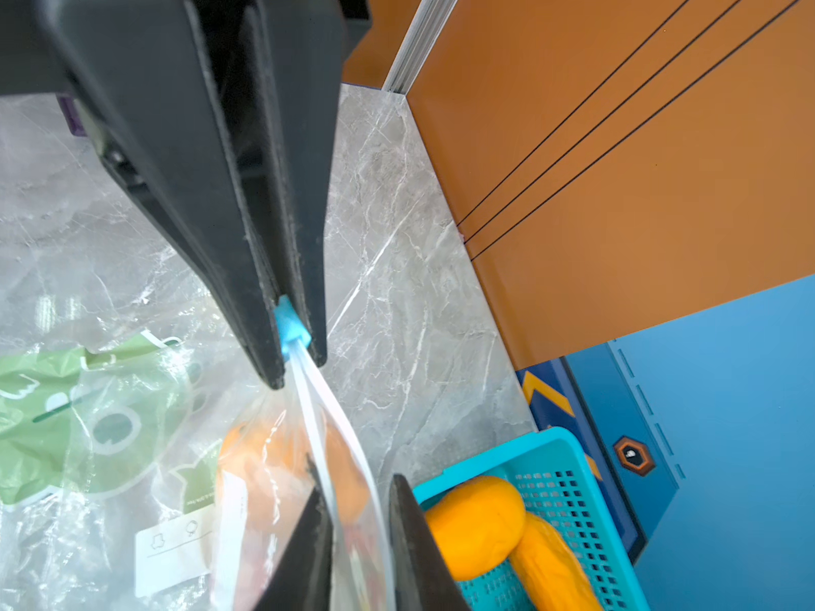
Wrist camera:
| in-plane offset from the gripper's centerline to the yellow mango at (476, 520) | 12.3 centimetres to the right; 28.3 centimetres down |
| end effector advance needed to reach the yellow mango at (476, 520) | 17.3 centimetres |
